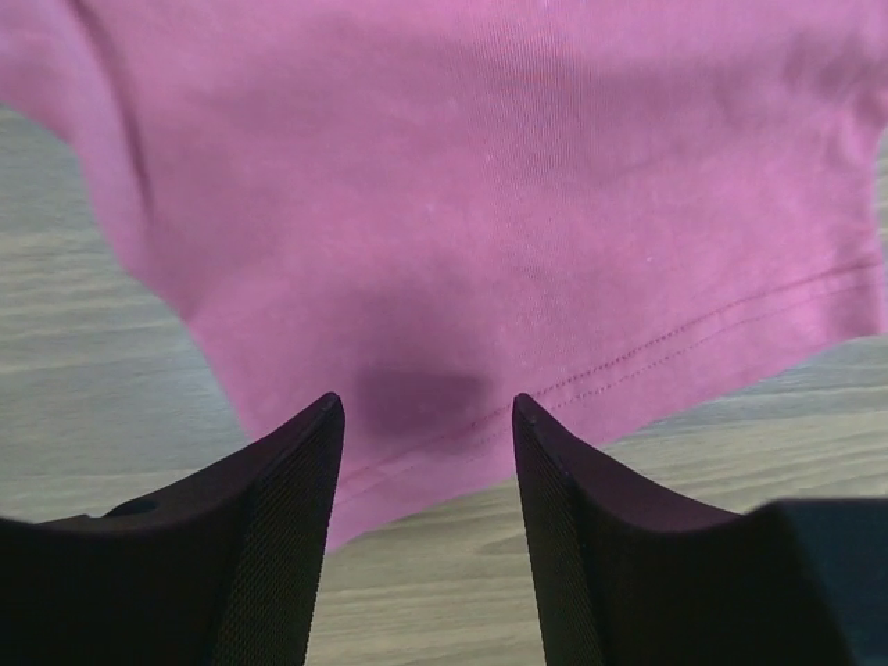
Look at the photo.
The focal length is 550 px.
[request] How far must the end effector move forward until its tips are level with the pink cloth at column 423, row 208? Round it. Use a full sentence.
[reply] Measured along the approach axis, the fingertips are short of the pink cloth at column 423, row 208 by 4 cm.
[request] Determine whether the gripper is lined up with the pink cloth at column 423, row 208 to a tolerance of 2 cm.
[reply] no
